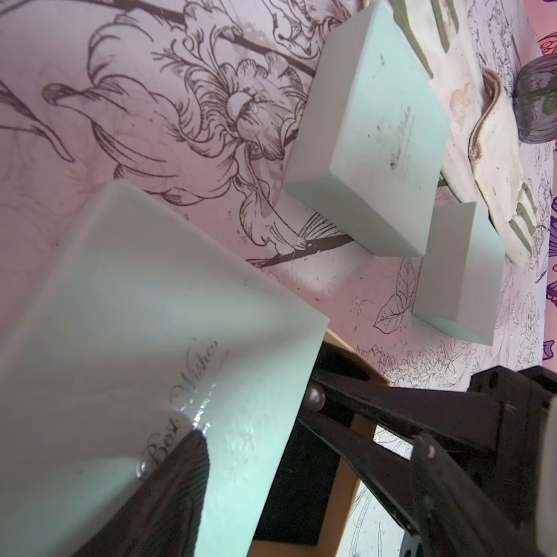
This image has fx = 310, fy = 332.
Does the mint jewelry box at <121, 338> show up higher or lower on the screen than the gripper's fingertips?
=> higher
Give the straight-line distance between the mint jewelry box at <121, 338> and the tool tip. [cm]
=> 6.2
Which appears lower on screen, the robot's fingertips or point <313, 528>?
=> point <313, 528>
